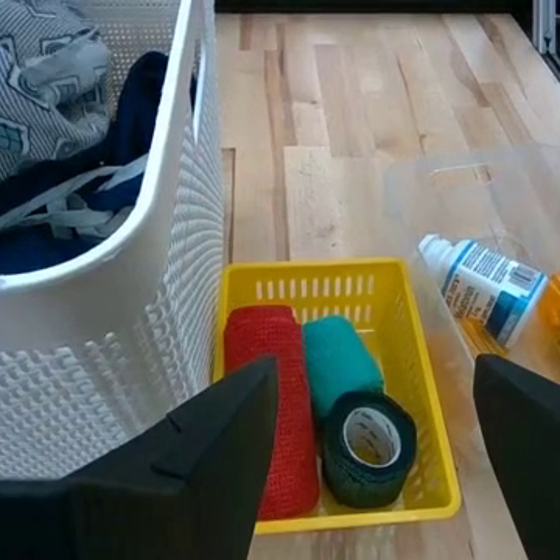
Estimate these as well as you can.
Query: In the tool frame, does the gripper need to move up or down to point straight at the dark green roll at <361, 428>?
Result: down
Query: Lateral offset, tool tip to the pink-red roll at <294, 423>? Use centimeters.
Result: 3.1 to the left
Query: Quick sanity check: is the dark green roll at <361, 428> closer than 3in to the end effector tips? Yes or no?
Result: no
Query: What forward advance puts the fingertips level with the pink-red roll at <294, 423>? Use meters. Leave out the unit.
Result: 0.123
